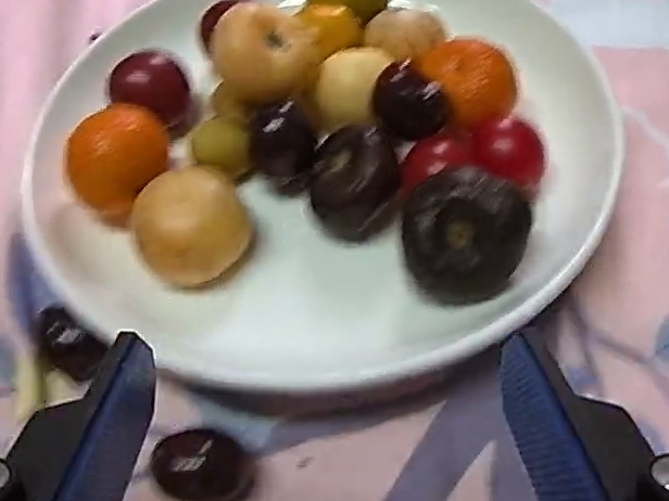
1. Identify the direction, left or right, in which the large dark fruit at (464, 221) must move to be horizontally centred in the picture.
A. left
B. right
A
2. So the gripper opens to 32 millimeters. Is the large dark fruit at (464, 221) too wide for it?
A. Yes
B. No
A
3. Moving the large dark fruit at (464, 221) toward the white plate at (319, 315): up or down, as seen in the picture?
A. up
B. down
B
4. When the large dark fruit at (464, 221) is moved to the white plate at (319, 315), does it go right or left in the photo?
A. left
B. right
A
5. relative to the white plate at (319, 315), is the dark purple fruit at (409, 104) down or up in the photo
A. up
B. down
A
